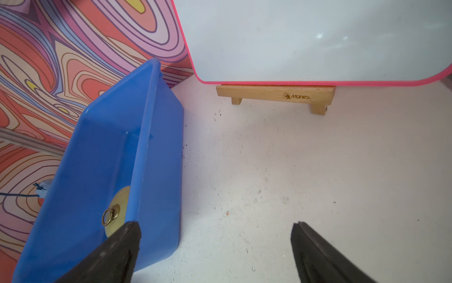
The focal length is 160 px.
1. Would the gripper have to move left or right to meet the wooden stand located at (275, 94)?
right
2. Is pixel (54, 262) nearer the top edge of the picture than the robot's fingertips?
no
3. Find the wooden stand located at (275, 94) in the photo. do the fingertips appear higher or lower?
lower
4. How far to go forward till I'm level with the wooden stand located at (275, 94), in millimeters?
189
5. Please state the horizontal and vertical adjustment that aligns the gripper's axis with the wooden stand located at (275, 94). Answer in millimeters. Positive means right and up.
(87, 39)
